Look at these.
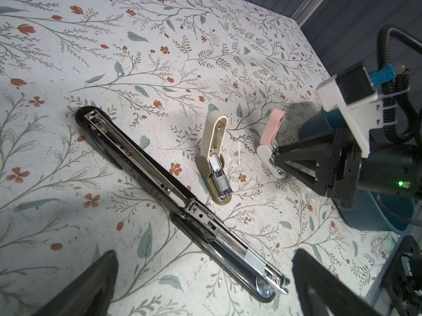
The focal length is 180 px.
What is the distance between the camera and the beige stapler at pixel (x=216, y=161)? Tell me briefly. 23.2 cm, roughly.
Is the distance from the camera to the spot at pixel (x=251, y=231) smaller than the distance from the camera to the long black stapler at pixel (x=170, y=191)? Nope.
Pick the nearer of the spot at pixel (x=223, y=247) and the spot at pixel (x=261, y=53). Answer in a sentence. The closer one is the spot at pixel (x=223, y=247).
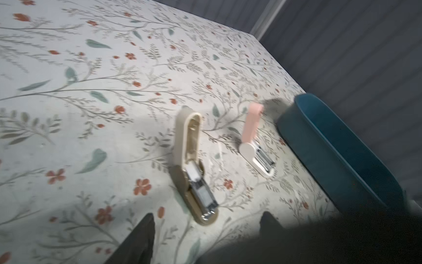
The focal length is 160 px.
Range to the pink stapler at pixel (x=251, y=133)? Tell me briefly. Estimated at 23.4 cm.
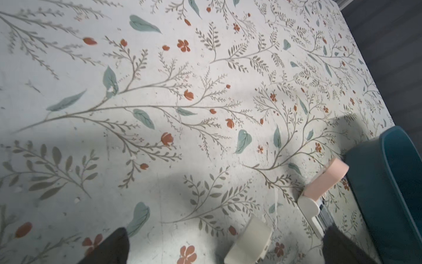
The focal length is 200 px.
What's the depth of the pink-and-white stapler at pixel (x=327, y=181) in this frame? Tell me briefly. Roughly 20.0 cm.
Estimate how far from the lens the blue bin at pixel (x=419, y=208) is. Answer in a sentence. The blue bin at pixel (x=419, y=208) sits about 34.9 cm away.
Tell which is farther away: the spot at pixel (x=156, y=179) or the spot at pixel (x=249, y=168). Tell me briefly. Farther: the spot at pixel (x=249, y=168)
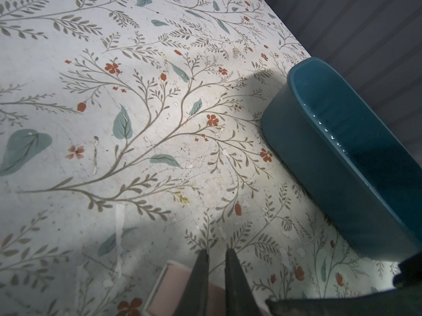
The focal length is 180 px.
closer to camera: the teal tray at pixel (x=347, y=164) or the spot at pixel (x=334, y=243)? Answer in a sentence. The teal tray at pixel (x=347, y=164) is nearer the lens.
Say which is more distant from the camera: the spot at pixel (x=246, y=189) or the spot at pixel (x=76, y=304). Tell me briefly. The spot at pixel (x=246, y=189), I'd say.
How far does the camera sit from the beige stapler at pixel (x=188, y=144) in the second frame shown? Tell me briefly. Roughly 16.2 cm.
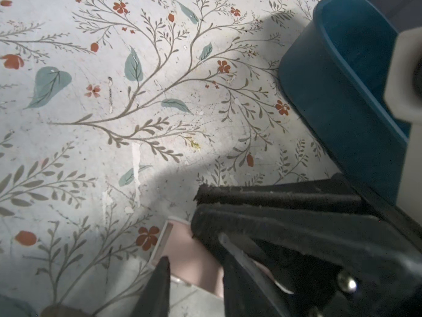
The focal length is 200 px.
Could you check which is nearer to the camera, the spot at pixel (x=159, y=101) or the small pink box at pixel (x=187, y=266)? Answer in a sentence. The small pink box at pixel (x=187, y=266) is in front.
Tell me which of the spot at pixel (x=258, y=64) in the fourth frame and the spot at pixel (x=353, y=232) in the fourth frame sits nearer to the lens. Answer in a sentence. The spot at pixel (x=353, y=232) in the fourth frame is closer to the camera.
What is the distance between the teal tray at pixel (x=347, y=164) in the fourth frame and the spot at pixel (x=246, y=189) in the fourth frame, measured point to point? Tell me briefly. ~9.2 cm
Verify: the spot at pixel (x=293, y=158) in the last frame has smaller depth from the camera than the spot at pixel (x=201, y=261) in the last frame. Nope.
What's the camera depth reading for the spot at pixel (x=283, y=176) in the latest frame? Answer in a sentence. That's 19.5 cm.
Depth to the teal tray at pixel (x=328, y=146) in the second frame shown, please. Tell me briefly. About 28.0 cm.
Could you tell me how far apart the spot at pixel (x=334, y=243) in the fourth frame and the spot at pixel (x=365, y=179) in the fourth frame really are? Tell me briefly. Roughly 8.7 cm.
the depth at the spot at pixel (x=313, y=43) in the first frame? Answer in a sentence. The depth is 71.7 cm.
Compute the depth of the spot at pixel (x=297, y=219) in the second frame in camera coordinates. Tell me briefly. Close to 24.0 cm.
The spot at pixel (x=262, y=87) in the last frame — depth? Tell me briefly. Looks like 22.2 cm.
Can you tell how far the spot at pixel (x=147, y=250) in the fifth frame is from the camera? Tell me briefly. Maybe 12.6 cm.
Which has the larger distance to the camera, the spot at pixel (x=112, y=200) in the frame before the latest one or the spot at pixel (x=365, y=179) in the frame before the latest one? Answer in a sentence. I think the spot at pixel (x=365, y=179) in the frame before the latest one.
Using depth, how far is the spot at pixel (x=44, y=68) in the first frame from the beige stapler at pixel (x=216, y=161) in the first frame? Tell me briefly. Roughly 22.3 cm in a straight line.
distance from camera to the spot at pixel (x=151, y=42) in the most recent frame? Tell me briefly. Approximately 17.6 cm.
